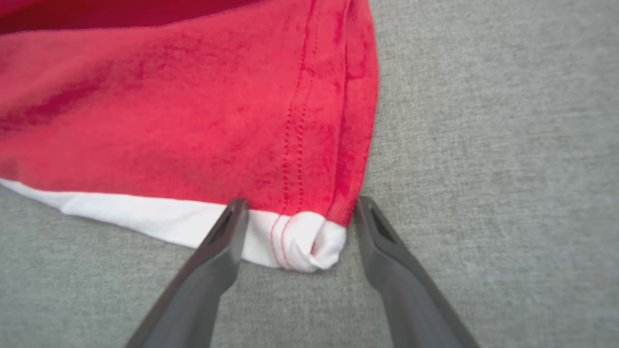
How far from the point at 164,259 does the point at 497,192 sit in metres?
0.115

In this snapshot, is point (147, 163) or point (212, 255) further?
point (147, 163)

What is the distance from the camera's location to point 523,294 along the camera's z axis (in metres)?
0.078

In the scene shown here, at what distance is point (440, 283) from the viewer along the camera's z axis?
0.271ft

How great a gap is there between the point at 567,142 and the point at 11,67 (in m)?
0.227

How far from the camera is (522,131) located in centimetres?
9.2

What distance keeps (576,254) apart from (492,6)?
9.3 cm

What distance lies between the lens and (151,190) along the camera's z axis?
10.9cm

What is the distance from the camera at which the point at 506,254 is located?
0.082 metres

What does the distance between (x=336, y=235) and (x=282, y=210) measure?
21 millimetres

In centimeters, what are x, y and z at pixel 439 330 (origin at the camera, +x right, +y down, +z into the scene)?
(2.8, 3.4, 6.2)

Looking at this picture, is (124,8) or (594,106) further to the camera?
(124,8)

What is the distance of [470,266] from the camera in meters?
0.083

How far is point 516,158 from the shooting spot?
90mm

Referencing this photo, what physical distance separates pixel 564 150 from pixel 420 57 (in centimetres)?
5.5

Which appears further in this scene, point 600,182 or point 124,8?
point 124,8

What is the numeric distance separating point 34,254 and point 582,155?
0.208m

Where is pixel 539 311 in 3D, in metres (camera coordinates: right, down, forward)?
(0.062, 0.037, 0.077)

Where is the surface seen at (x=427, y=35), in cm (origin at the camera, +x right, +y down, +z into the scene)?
(4.5, -5.3, 11.2)

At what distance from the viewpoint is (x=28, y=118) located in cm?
11.7

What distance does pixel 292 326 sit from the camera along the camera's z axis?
3.42 inches
